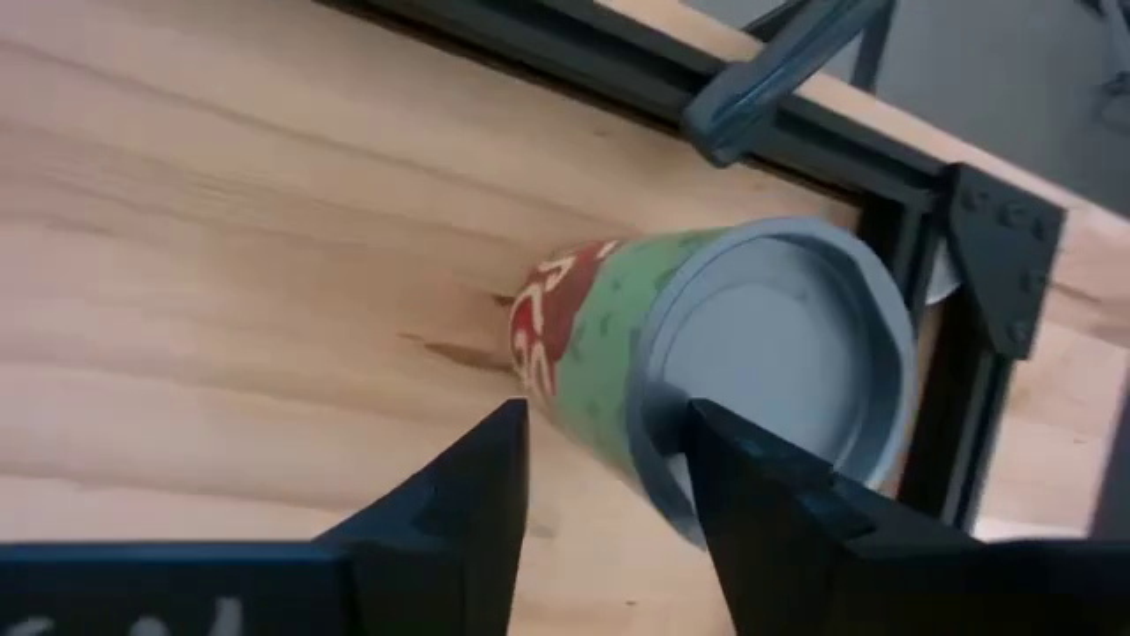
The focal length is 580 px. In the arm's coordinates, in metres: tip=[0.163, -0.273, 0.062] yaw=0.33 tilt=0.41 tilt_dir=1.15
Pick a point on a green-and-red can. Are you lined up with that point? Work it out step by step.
Green-and-red can: pixel (708, 361)
Spot straight below the gripper: (615, 420)
Gap right in the image ≈ 0.017 m
Gap up in the image ≈ 0.011 m
Image right, in the arm's axes = (cos(yaw), sin(yaw)) = (cos(0.33), sin(0.33)) = (0.946, 0.324)
Image up, in the arm's axes = (-sin(yaw), cos(yaw)) = (-0.324, 0.946)
Move = gap right × image right + gap up × image up = 0.017 × (0.946, 0.324) + 0.011 × (-0.324, 0.946) = (0.013, 0.016) m
Target = tip + move = (0.163, -0.273) + (0.013, 0.016) = (0.176, -0.257) m
Distance to move = √(0.013² + 0.016²) = 0.021 m
Lined up (within 0.02 m)? 0.021 ≥ 0.02, so no
